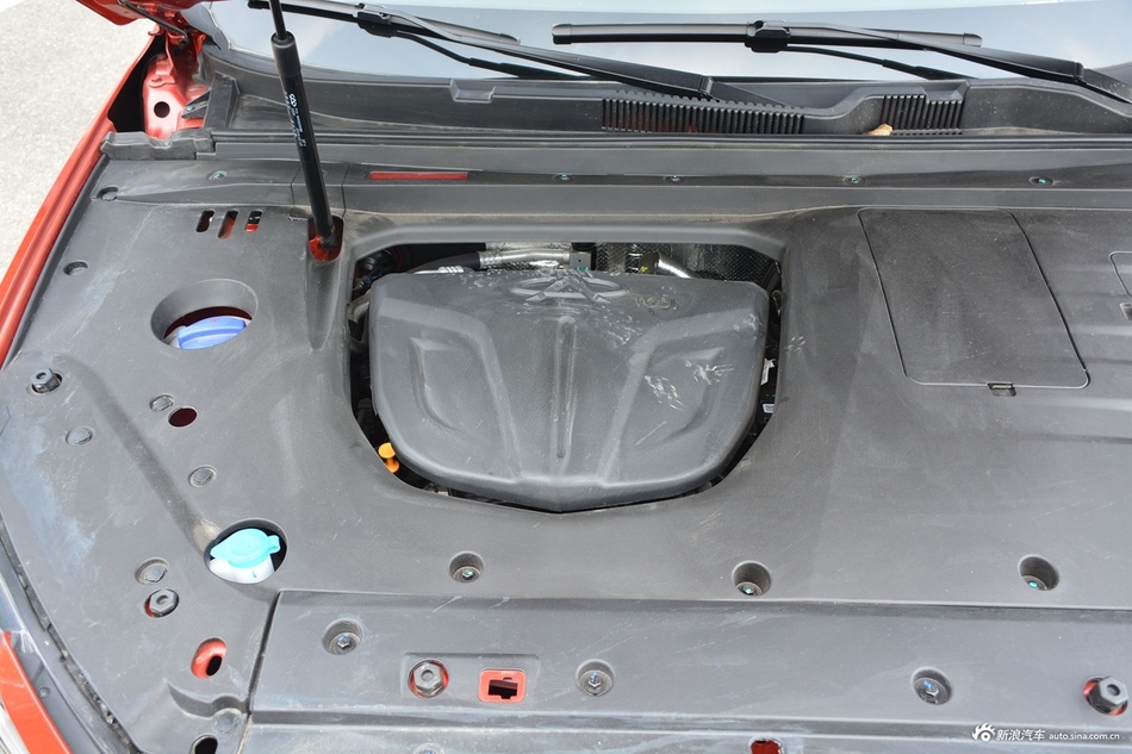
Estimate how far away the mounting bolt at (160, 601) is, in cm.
89.9
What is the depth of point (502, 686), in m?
0.86
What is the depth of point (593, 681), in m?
0.87
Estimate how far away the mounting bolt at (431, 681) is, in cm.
86.3
